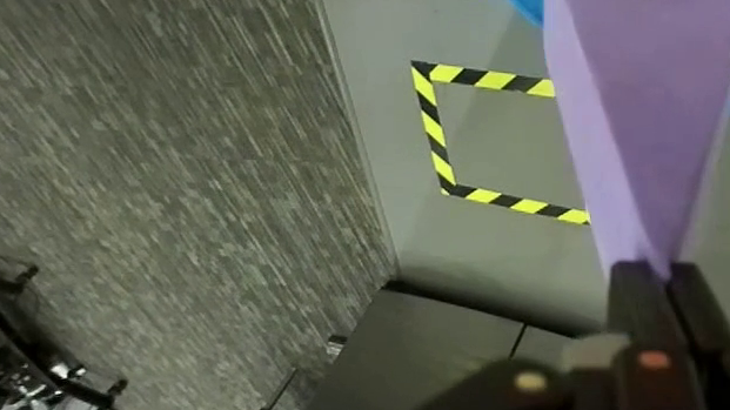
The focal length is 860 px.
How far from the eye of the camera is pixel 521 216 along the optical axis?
229.7cm

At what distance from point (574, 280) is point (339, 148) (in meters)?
0.762

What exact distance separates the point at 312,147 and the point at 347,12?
55.4cm

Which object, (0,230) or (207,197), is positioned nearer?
(207,197)

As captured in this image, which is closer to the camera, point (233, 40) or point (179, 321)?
point (233, 40)

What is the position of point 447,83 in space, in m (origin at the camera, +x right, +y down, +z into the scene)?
(0.200, -0.293, 2.087)

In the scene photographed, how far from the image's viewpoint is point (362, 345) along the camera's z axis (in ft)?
8.942

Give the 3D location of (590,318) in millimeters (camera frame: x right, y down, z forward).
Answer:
(662, 337, 2469)

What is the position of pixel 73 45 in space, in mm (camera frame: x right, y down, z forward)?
(-854, -476, 2770)

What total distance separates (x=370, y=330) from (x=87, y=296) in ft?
6.275

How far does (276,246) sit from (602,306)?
116.7 centimetres

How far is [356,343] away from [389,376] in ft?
0.540

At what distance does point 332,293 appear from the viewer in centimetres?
309.4

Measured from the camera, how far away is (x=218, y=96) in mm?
2591

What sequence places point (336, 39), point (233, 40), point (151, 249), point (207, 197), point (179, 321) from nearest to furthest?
point (336, 39) < point (233, 40) < point (207, 197) < point (151, 249) < point (179, 321)

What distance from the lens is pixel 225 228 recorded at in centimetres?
312.2

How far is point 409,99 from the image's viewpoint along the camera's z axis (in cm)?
219.1

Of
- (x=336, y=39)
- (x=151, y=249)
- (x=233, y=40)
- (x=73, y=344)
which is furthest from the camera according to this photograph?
(x=73, y=344)

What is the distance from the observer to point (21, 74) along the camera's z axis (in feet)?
9.981

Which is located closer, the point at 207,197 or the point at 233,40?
the point at 233,40

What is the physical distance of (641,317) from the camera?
0.138 metres

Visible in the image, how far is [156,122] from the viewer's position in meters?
2.839

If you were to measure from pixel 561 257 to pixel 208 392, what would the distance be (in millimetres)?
2505
